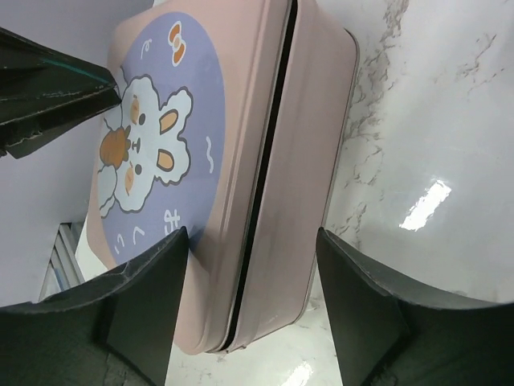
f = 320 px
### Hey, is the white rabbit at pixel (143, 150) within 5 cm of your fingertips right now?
No

